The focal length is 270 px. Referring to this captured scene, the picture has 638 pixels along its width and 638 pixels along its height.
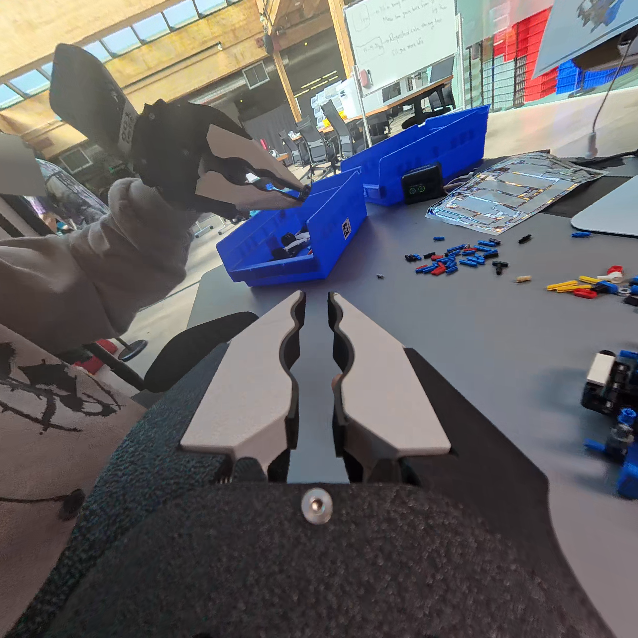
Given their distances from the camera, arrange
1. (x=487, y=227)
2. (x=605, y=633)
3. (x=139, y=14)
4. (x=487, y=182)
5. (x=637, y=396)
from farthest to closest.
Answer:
(x=139, y=14) → (x=487, y=182) → (x=487, y=227) → (x=637, y=396) → (x=605, y=633)

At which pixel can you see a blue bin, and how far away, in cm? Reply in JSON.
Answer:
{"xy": [331, 248], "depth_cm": 46.5}

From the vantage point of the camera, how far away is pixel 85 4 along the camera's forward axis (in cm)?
349.9

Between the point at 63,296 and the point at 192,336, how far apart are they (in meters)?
0.16

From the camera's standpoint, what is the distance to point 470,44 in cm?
395.7

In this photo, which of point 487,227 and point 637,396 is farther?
point 487,227

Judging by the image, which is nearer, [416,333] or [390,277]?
[416,333]

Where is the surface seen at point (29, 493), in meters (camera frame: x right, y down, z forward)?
(-0.200, 0.120, 0.185)

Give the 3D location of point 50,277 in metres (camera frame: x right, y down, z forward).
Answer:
(-0.331, -0.051, 0.329)

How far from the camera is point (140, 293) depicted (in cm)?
39.3

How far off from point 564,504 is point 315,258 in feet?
1.20

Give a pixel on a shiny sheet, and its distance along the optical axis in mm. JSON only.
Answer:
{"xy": [511, 193], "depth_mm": 419}

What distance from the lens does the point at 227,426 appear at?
0.07 m

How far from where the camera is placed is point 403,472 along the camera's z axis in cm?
6.2

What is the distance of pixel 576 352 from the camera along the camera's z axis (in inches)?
8.18

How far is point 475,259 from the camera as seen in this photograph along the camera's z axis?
0.34 m

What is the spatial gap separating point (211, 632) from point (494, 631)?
3.9 centimetres

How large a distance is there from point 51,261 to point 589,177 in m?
0.74

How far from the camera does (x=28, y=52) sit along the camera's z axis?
3.51m
